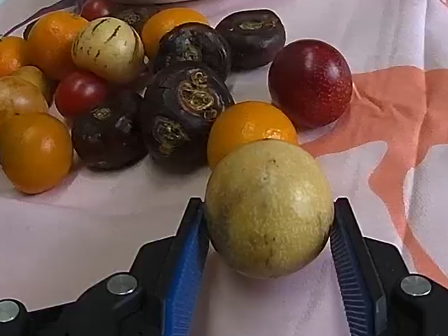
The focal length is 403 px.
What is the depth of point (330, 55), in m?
0.175
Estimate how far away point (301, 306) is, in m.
0.119
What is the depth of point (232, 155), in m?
0.110
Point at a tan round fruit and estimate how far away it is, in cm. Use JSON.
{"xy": [269, 209], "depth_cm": 9.6}
